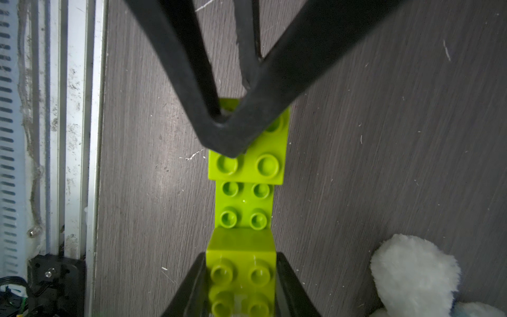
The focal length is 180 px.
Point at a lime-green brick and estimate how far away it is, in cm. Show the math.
Location: (243, 200)
Edge pixels: (215, 203), (272, 207)
Size in pixels = √((272 − 215)² + (207 − 203)²) = 57 px
Real size ≈ 3.1 cm
Distance = focal length × real size / size in pixels = 180 × 3.1 / 57 = 9.8 cm
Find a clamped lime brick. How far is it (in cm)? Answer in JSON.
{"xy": [240, 252], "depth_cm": 7.9}
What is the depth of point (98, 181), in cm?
23.3
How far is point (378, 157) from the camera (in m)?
0.214
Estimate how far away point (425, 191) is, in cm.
22.0
